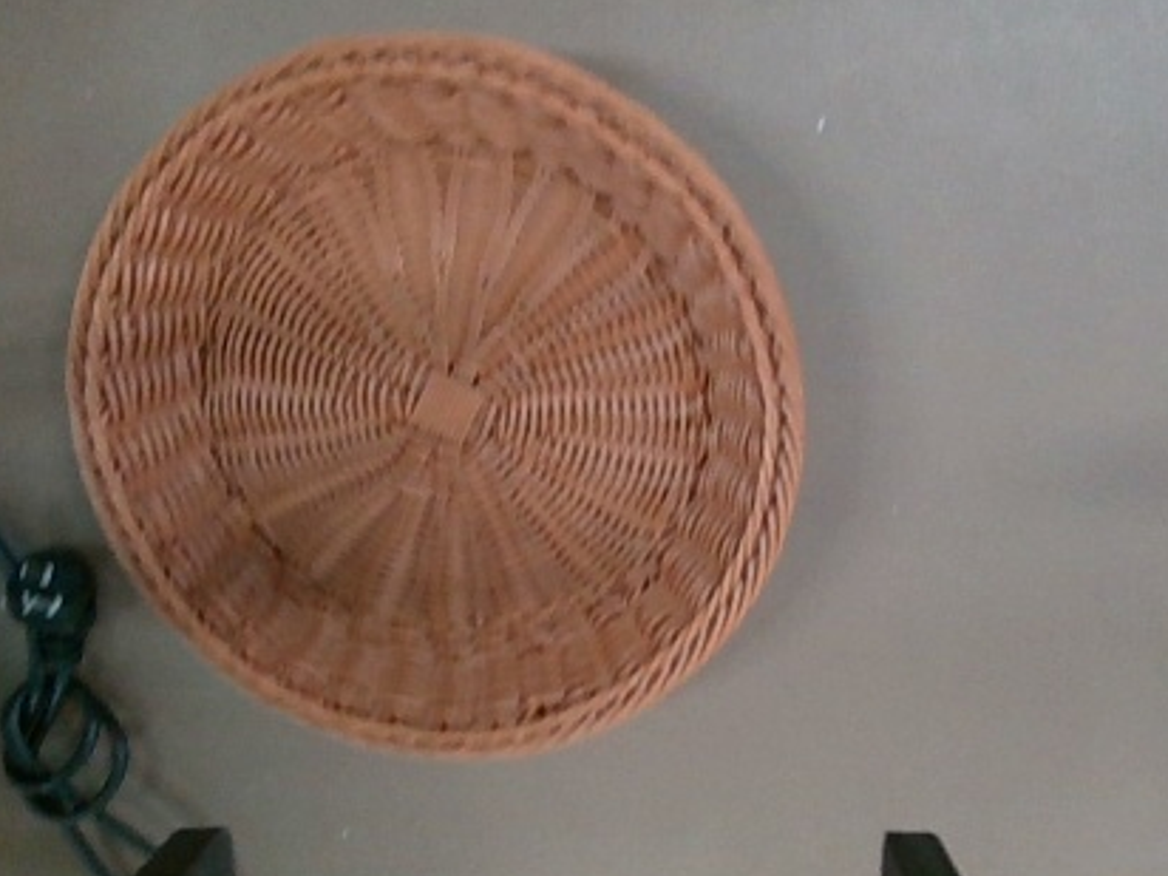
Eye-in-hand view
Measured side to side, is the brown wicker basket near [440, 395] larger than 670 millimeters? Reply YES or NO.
NO
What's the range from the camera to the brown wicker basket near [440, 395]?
468 millimeters
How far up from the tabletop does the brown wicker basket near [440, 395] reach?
59 millimeters
